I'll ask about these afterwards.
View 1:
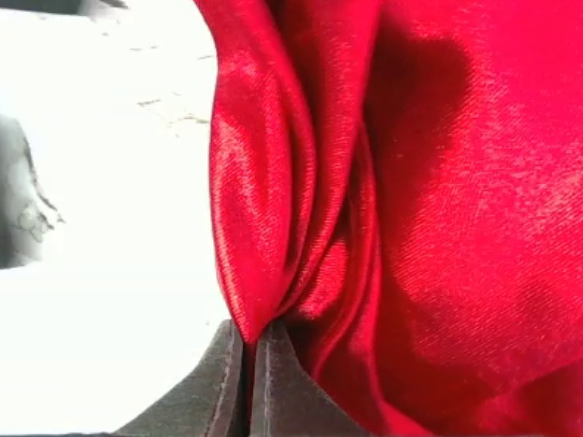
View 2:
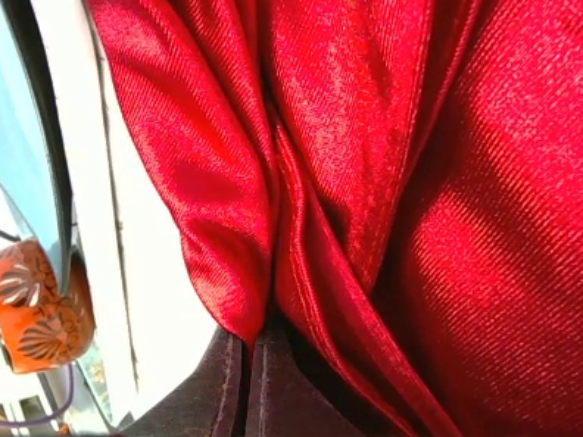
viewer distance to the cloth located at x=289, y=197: 4.6 inches
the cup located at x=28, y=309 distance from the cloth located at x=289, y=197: 10.5 inches
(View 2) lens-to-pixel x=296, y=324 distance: 4.7 inches
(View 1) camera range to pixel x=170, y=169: 5.9 inches
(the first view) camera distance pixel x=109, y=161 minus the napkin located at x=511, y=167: 1.9 inches
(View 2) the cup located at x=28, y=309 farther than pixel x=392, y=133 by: 9.2 inches
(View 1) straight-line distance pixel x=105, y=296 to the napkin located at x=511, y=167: 4.9 inches
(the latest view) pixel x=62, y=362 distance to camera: 13.9 inches
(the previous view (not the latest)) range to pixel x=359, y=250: 4.8 inches
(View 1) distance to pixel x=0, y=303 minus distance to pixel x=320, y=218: 3.3 inches
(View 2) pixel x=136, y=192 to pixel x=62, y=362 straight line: 7.0 inches
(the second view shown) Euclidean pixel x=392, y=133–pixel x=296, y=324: 1.8 inches
